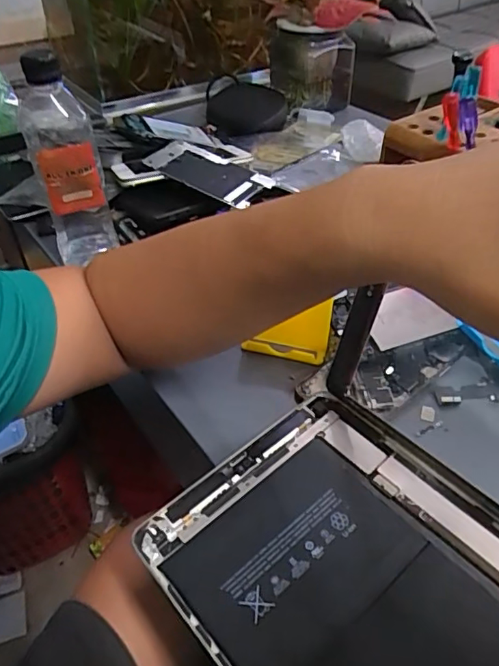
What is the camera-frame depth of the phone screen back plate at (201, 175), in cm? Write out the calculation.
Opposite edges: (143, 159), (275, 186)
True span across the line of sight ≈ 14.4 cm
Span in the image = √((275 − 143)² + (186 − 159)²) = 135 px
Focal length ≈ 520 px
Depth = focal length × true span ÷ span in the image = 520 × 14.4 ÷ 135 = 55.5 cm
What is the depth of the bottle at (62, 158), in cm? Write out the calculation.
Opposite edges: (31, 49), (96, 255)
True span across the line of sight ≈ 19.9 cm
Span in the image = √((96 − 31)² + (255 − 49)²) = 216 px
Depth = focal length × true span ÷ span in the image = 520 × 19.9 ÷ 216 = 47.9 cm
